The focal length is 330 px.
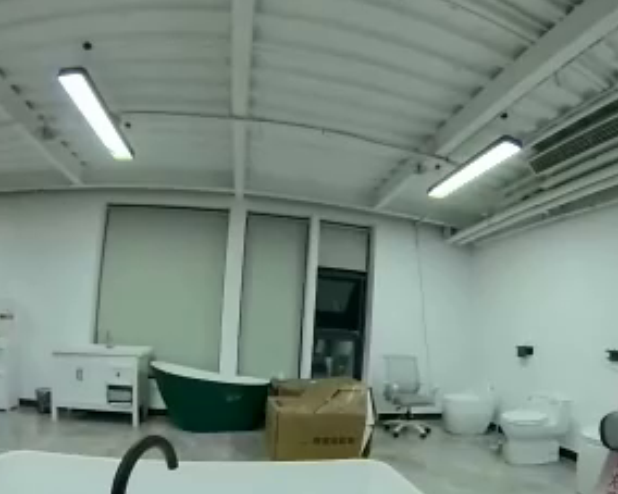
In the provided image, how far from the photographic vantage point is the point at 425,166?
292.9cm

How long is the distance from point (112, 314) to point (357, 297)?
10.259 feet

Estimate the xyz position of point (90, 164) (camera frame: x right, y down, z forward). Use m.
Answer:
(-2.520, -1.099, 3.601)

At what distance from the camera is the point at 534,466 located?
2109 mm

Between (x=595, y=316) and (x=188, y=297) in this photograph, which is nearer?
(x=595, y=316)

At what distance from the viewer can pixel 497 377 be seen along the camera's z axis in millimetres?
3495

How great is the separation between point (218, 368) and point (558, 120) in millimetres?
4137

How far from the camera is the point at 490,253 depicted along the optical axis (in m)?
4.18

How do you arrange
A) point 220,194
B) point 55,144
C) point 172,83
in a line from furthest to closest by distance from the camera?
1. point 220,194
2. point 55,144
3. point 172,83

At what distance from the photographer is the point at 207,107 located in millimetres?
2816

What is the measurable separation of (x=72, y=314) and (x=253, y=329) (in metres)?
2.23

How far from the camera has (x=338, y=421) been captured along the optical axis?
228.0cm

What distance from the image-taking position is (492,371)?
3.60 metres

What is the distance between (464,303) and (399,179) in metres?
2.07

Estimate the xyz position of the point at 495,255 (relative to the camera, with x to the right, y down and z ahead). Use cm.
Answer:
(245.4, 1.1, 410.4)

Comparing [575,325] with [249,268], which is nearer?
[575,325]

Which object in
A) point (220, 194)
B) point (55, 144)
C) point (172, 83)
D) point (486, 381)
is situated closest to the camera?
point (172, 83)

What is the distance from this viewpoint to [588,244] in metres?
2.79

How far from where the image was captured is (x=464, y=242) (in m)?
4.56

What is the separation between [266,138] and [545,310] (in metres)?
3.40

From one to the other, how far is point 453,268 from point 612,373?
2.54 m

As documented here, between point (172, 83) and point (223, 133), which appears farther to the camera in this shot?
point (223, 133)

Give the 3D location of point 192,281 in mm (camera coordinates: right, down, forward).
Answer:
(-1408, 380, 3883)
